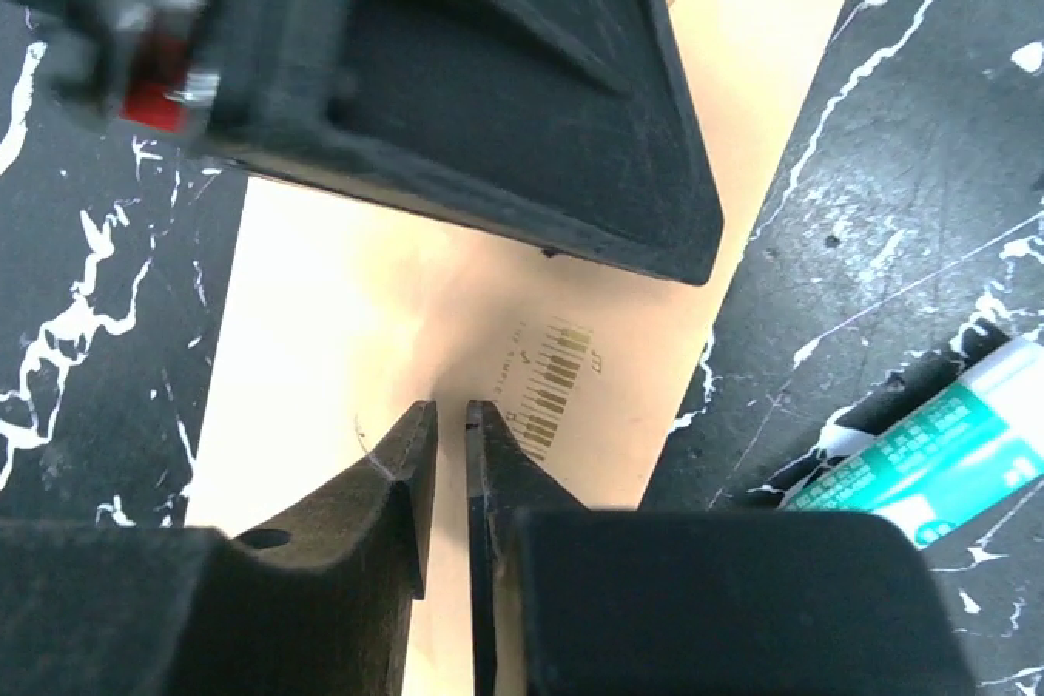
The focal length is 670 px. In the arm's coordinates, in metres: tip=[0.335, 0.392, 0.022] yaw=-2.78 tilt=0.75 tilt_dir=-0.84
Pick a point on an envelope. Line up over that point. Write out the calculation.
Envelope: pixel (394, 307)
Where the gripper would land: (456, 410)
Error right in the image ≈ -0.014 m
Error up in the image ≈ 0.023 m
Image right, in the arm's axes = (cos(yaw), sin(yaw)) = (cos(-2.78), sin(-2.78)) = (-0.935, -0.354)
Image up, in the arm's axes = (-sin(yaw), cos(yaw)) = (0.354, -0.935)
Move = error right × image right + error up × image up = -0.014 × (-0.935, -0.354) + 0.023 × (0.354, -0.935) = (0.021, -0.017) m
Target = tip + move = (0.335, 0.392) + (0.021, -0.017) = (0.356, 0.375) m
Distance to move = √(0.021² + (-0.017)²) = 0.027 m
Lined up to begin with (within 0.02 m)? 0.027 ≥ 0.02, so no
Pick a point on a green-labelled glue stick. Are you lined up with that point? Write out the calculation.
Green-labelled glue stick: pixel (1020, 414)
Where the gripper would land: (456, 410)
Error right in the image ≈ 0.103 m
Error up in the image ≈ 0.012 m
Image right, in the arm's axes = (cos(yaw), sin(yaw)) = (cos(-2.78), sin(-2.78)) = (-0.935, -0.354)
Image up, in the arm's axes = (-sin(yaw), cos(yaw)) = (0.354, -0.935)
Move = error right × image right + error up × image up = 0.103 × (-0.935, -0.354) + 0.012 × (0.354, -0.935) = (-0.092, -0.048) m
Target = tip + move = (0.335, 0.392) + (-0.092, -0.048) = (0.243, 0.344) m
Distance to move = √((-0.092)² + (-0.048)²) = 0.104 m
Lined up (within 0.02 m)? 0.104 ≥ 0.02, so no
